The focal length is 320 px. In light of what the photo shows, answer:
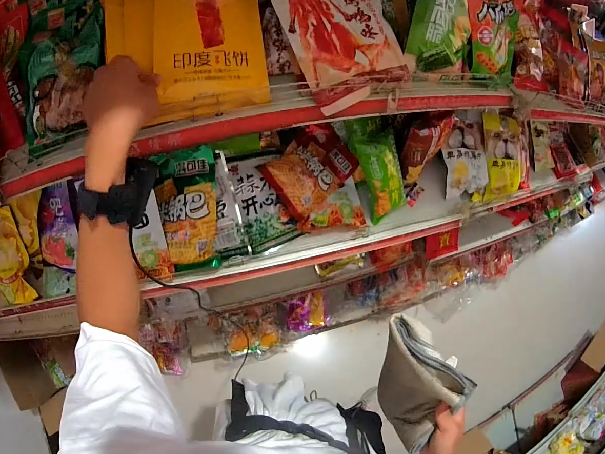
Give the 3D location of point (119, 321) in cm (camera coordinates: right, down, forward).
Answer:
(-17.7, 9.4, 26.0)

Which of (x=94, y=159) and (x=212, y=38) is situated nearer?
(x=94, y=159)

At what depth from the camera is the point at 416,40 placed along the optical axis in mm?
382

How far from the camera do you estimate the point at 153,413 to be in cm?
18.4

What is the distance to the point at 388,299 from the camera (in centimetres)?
124.5

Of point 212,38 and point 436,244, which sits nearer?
point 212,38

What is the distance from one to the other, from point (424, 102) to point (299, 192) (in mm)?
296

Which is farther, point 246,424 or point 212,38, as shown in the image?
point 246,424

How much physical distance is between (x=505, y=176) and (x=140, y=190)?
82.6cm

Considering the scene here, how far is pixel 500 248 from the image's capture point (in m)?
1.392

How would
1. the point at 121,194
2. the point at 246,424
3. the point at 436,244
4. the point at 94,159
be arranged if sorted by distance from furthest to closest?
the point at 436,244 > the point at 246,424 > the point at 121,194 > the point at 94,159

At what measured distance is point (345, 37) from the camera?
35.4 centimetres

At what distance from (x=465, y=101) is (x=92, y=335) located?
0.613 m

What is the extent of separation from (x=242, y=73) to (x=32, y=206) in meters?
0.467

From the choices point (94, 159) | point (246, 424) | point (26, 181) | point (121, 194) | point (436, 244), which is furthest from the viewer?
point (436, 244)

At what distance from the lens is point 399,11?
0.410 meters

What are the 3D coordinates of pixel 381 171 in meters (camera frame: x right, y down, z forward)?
(0.156, -0.108, 0.605)

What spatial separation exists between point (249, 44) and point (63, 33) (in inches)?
11.38

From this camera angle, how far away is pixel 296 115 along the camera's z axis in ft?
1.237

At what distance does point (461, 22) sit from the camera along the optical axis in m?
0.367

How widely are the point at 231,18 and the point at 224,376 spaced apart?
129.2 centimetres

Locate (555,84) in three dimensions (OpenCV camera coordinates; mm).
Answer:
(645, -347, 545)

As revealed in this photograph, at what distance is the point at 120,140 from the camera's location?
0.228 metres
